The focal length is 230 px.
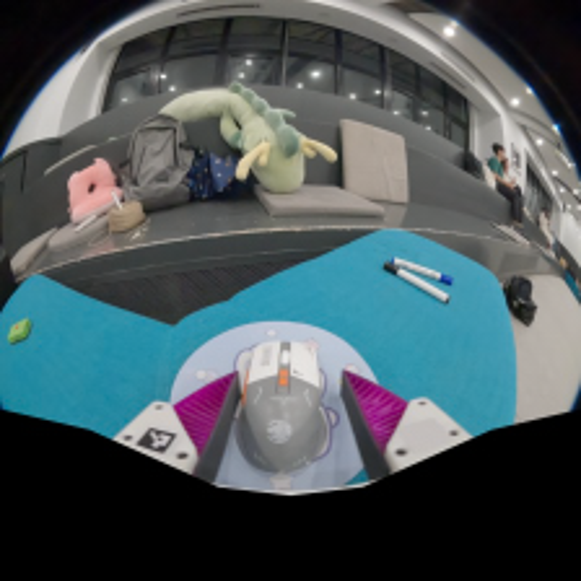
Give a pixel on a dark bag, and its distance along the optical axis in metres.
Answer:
(162, 162), 0.705 metres

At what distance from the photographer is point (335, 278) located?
383 millimetres

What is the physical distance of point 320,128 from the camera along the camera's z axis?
3.136ft

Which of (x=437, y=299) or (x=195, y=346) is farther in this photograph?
(x=437, y=299)

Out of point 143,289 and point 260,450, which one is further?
point 143,289

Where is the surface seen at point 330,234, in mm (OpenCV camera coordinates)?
(116, -160, 643)

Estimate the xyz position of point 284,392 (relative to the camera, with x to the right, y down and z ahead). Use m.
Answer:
(-0.005, 0.073, 0.149)

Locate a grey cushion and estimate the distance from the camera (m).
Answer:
(377,162), 1.069 m

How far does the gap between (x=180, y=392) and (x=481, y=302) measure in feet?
1.74

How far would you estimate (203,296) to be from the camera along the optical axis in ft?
2.00

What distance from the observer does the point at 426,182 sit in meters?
1.28

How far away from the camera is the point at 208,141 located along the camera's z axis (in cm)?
83.4

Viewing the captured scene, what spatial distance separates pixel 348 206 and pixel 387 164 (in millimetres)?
644

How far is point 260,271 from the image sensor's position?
0.63 meters

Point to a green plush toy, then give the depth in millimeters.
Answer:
(260, 125), 697 millimeters

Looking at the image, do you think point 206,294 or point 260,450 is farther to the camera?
point 206,294

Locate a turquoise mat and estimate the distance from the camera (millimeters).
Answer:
(143,325), 265 millimeters

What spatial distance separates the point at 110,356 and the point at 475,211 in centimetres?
268.7

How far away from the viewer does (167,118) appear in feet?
2.09

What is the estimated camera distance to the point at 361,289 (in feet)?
1.17

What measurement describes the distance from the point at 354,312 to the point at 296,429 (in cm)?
20.3
